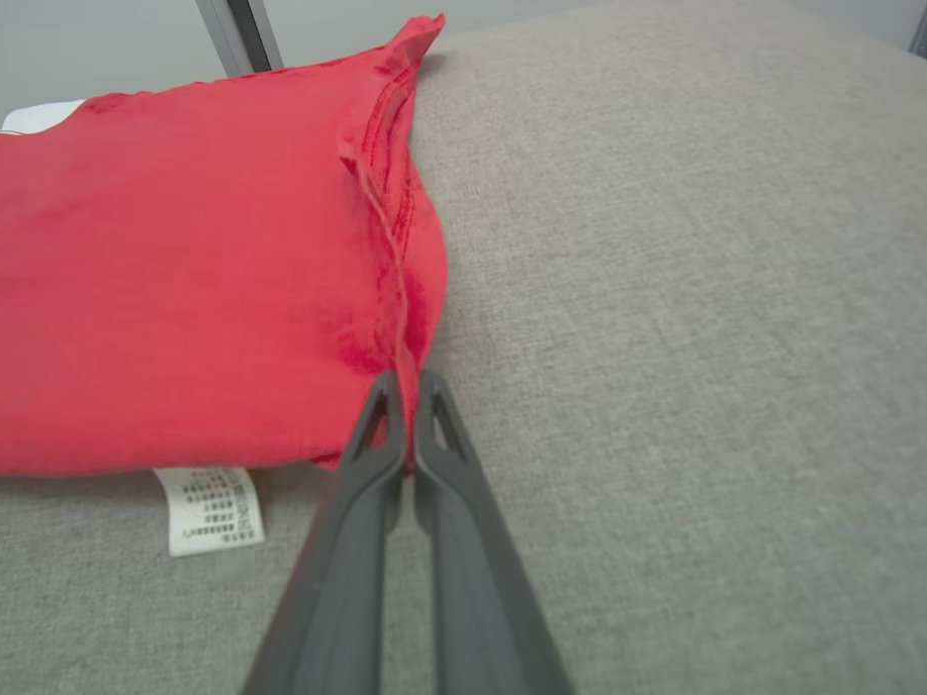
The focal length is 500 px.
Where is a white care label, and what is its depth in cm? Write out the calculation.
Position in the image: (216, 521)
Edges: (169, 513), (257, 497)
Size in pixels = sqrt((257 - 169)^2 + (513 - 497)^2) = 89 px
Real size ≈ 2.4 cm
Distance = focal length * real size / size in pixels = 500 * 2.4 / 89 = 13.5 cm
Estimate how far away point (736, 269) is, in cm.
15.1
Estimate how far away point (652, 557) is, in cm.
10.8
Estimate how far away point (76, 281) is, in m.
0.200
